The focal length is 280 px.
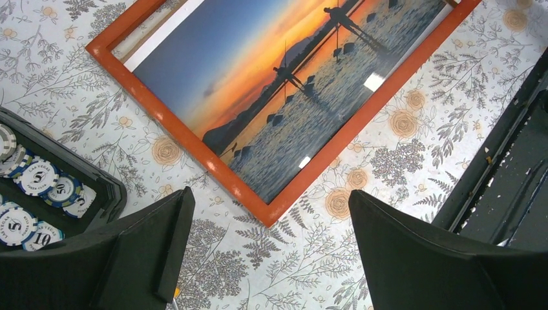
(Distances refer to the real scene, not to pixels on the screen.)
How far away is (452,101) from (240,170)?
32.2 centimetres

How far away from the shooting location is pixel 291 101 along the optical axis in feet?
1.249

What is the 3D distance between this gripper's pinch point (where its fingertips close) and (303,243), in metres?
0.229

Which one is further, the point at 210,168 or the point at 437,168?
the point at 437,168

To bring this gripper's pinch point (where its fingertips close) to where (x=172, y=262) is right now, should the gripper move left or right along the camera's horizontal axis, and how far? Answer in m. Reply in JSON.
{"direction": "left", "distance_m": 0.042}

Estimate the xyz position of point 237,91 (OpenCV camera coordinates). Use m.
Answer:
(-0.052, -0.091, 0.378)

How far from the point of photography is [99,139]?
0.359 meters

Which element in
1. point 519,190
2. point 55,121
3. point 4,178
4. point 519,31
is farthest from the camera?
point 519,31

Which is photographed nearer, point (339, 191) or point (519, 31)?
point (339, 191)

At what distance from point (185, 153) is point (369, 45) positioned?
11.94 inches

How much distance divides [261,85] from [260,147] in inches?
3.42

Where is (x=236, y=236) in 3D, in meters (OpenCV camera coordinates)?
(-0.049, 0.099, 0.352)

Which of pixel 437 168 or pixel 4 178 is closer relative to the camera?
pixel 4 178

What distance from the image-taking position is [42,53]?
37.3cm

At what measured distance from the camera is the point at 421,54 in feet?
1.346

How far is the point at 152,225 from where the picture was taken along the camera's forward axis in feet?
0.325

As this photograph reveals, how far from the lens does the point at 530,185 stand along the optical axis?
387 mm

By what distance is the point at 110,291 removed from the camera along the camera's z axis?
0.243 ft

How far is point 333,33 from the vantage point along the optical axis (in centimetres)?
40.3

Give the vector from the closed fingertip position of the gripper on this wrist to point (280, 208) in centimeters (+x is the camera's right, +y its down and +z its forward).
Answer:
(0.9, 4.6, 20.6)

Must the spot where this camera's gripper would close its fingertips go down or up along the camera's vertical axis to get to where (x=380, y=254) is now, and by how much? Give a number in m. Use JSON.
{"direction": "down", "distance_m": 0.018}

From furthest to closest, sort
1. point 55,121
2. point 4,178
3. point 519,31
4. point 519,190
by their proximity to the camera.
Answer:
point 519,31 → point 519,190 → point 55,121 → point 4,178

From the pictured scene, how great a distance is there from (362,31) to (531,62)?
0.879ft

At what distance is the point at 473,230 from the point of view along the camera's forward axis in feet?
1.221

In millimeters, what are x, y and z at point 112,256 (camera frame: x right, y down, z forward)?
(-44, 27, 75)

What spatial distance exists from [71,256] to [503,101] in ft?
1.730

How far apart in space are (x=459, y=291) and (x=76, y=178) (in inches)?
13.97
